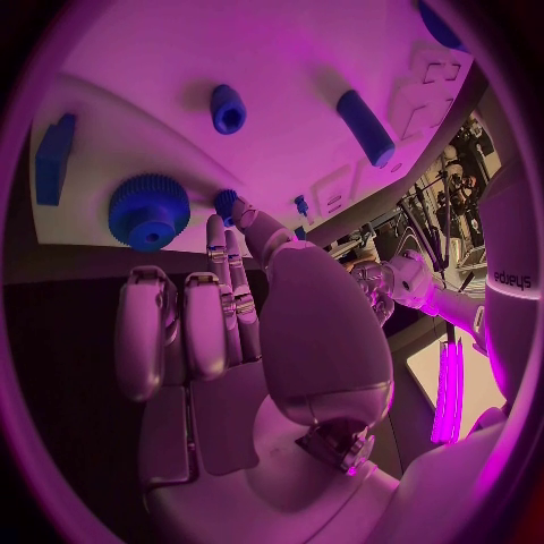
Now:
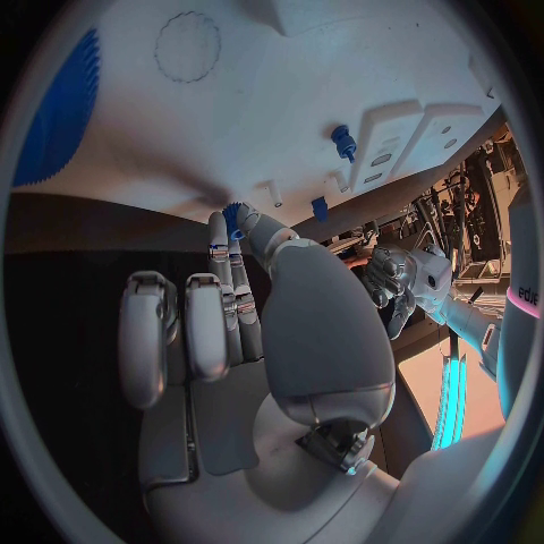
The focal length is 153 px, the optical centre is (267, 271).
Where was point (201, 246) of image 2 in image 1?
hidden
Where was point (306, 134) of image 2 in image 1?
[275, 207]
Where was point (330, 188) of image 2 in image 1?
[304, 222]
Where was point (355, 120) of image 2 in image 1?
[304, 191]
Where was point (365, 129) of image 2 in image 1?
[313, 192]
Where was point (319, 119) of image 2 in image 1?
[280, 200]
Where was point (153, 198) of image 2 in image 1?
[193, 251]
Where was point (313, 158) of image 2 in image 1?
[284, 214]
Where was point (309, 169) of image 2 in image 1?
[283, 219]
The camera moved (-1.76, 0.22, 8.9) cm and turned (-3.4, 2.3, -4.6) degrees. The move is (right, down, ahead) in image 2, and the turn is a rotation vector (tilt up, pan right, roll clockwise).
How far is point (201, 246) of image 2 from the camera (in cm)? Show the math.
Same point in image 1: hidden, so can't triangulate
Depth by eye ≈ 21.5 cm
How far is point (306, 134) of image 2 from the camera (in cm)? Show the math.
Same point in image 1: (275, 207)
Lens distortion: too large to triangulate
Depth by eye ≈ 8.4 cm
